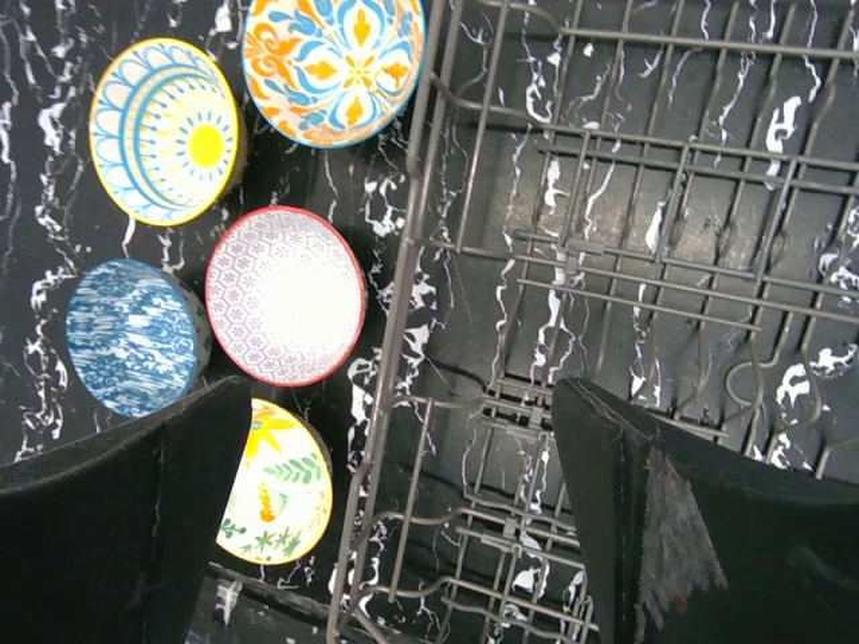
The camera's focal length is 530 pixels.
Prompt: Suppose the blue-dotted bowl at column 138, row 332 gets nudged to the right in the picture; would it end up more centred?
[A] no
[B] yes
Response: B

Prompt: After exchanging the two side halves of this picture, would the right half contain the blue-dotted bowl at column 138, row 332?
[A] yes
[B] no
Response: A

